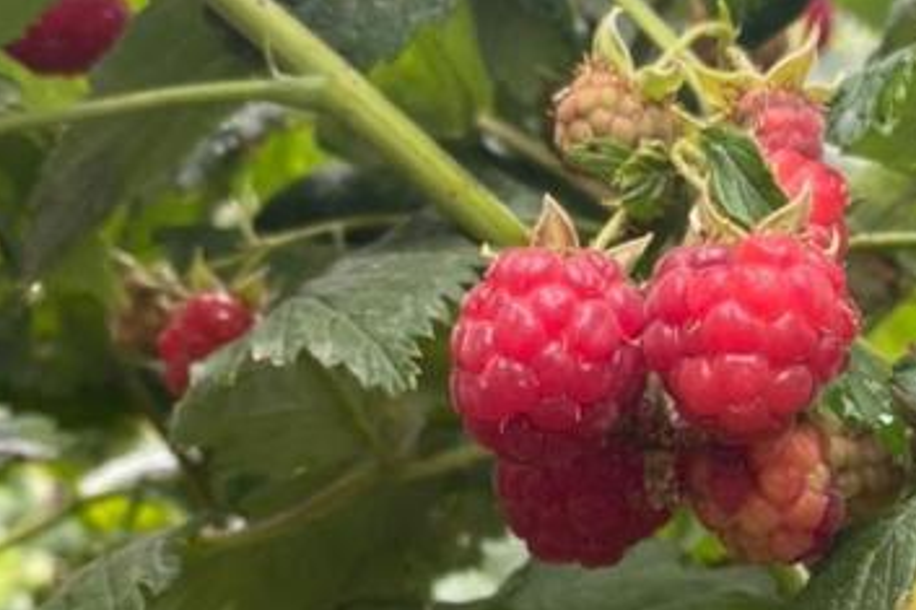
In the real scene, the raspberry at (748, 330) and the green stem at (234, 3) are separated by 77 mm, point to point.
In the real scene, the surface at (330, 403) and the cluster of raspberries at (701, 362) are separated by 84 mm, point to point.
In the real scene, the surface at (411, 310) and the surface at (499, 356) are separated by 21 mm, point to point.
